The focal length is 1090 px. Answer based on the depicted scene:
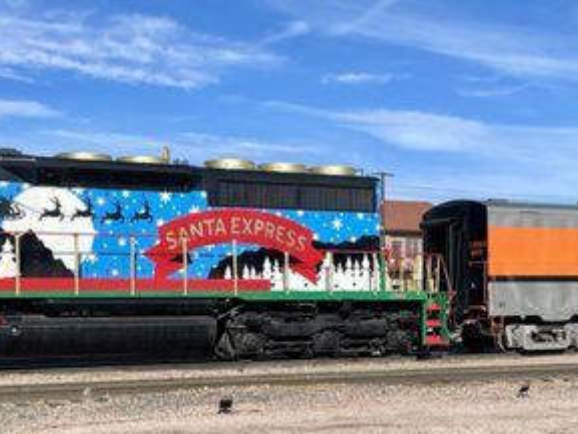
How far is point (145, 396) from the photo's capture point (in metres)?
12.4

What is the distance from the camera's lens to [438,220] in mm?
21514

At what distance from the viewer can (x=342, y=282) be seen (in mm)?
18073

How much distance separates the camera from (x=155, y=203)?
16.9 m

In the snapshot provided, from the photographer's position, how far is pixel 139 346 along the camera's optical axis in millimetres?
15983

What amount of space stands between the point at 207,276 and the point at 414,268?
3903 mm

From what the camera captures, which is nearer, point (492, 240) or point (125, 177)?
point (125, 177)

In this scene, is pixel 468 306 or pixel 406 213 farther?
pixel 406 213

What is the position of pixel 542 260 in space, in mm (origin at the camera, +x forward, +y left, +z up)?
(20400, -4705, -800)

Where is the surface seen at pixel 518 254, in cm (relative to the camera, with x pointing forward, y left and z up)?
(2023, -423, -68)

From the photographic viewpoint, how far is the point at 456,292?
20.6 metres

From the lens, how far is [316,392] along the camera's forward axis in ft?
42.0

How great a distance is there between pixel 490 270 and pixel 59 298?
26.8 ft

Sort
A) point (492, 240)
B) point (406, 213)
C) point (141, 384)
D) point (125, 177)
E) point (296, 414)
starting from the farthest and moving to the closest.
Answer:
1. point (406, 213)
2. point (492, 240)
3. point (125, 177)
4. point (141, 384)
5. point (296, 414)

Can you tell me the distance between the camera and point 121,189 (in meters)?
16.7

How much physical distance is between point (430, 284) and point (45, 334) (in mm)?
6850

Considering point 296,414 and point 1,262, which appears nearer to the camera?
point 296,414

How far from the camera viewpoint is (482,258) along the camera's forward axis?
2012 cm

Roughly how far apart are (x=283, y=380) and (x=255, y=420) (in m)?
4.17

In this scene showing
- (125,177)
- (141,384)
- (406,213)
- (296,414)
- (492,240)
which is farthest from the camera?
(406,213)

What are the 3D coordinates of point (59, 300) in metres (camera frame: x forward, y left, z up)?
(15.55, 3.28, -1.19)

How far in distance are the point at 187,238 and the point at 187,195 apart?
66 cm

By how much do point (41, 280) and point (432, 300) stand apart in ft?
21.7
